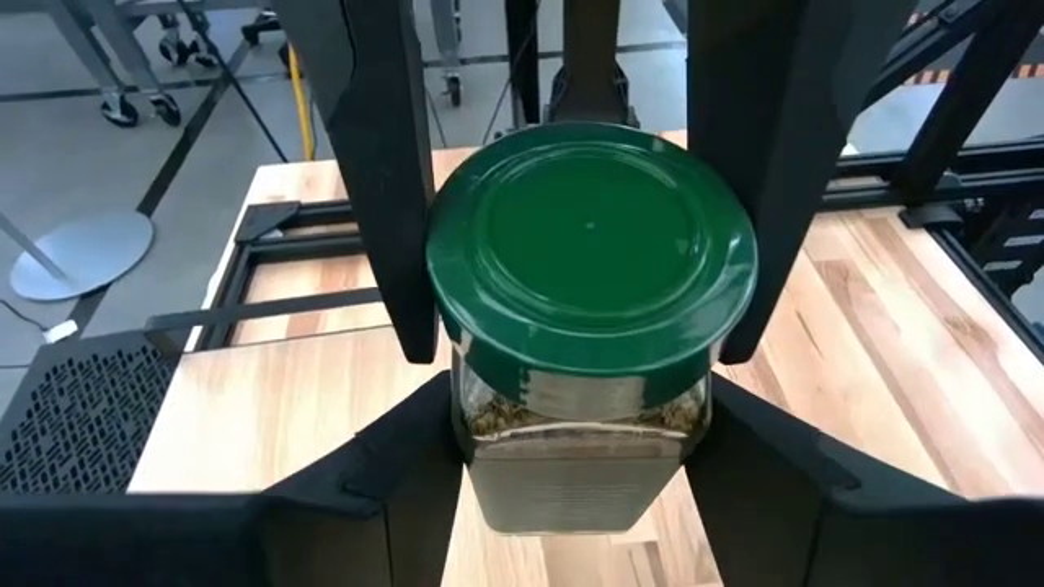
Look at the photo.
distance camera the green-lidded spice jar
Reply in plain English.

The range from the camera to the green-lidded spice jar is 6.7 centimetres.

Can the hand, opened 8.3 centimetres, get around the green-lidded spice jar? Yes or no?

Yes

